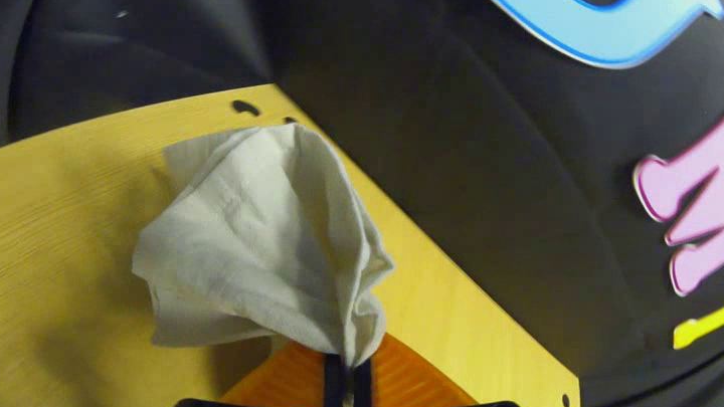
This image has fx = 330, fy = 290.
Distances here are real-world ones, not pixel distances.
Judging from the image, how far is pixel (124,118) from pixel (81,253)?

About 18 cm

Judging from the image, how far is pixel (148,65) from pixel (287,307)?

About 53 cm

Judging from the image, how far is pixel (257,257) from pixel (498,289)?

About 49 cm

